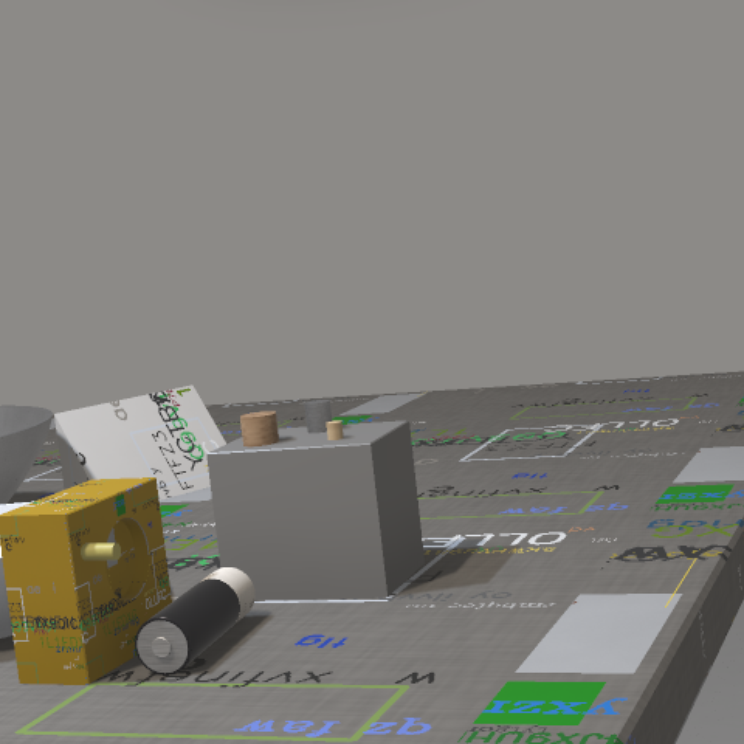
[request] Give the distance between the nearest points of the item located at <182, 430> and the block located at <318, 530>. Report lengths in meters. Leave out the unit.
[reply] 0.20
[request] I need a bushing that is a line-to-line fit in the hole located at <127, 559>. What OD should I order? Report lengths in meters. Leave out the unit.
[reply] 0.03
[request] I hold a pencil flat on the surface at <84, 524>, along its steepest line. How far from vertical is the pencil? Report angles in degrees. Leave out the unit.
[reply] 0
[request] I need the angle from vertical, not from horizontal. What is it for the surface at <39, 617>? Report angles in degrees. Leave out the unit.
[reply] 0
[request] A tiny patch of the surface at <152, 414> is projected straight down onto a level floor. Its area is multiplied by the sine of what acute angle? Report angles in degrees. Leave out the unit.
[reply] 35
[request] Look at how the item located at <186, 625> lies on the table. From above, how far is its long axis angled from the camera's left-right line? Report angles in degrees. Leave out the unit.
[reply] 75
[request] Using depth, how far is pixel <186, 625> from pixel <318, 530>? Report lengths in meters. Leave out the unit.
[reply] 0.09
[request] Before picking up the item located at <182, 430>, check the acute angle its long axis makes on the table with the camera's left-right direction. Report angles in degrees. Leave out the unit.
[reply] 46
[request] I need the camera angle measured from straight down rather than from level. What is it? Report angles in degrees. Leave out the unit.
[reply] 84
